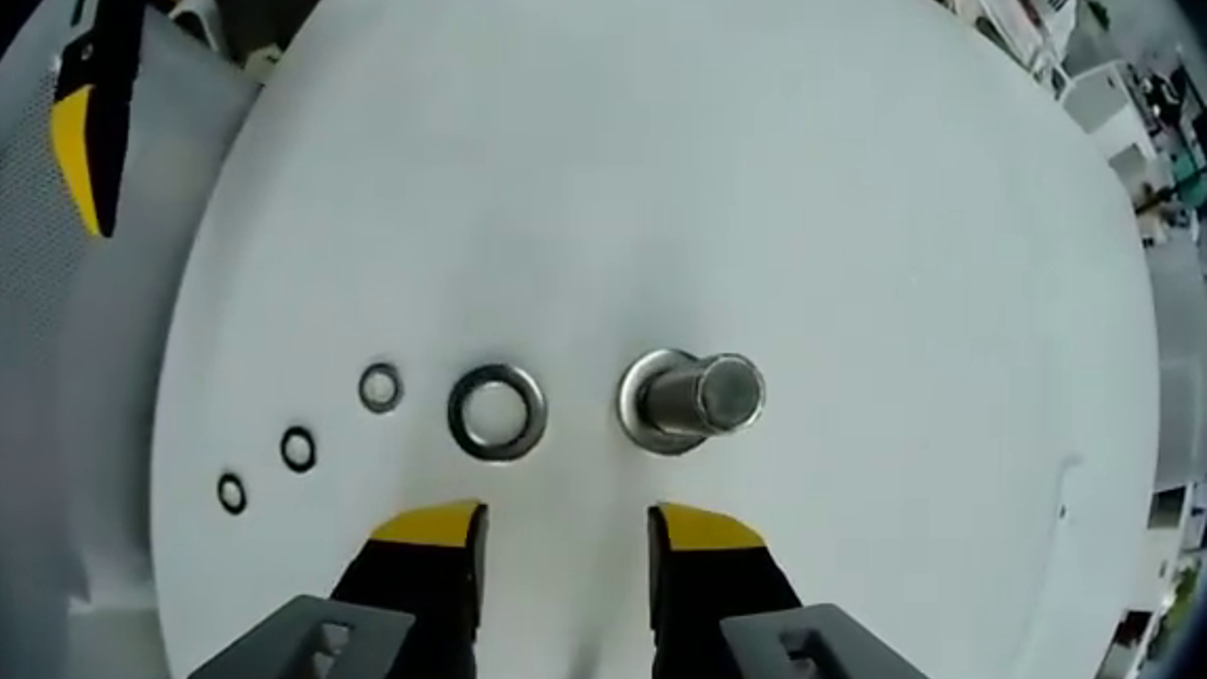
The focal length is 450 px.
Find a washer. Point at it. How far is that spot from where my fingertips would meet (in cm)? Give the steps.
Where the fingertips would meet: at (563, 516), depth ≈ 12.5 cm
Washer: at (503, 375), depth ≈ 15.6 cm
Ahead = object depth - fingertip depth = 15.6 - 12.5 = 3.1 cm
Right of the fingertips ≈ -2.1 cm
Down from the fingertips ≈ -4.0 cm
Total distance = √(ahead² + right² + down²) = √(3.1² + (-2.1)² + (-4.0)²) = 5.5 cm
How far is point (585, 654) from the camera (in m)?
0.13
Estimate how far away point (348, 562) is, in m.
0.14
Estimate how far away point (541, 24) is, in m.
0.20
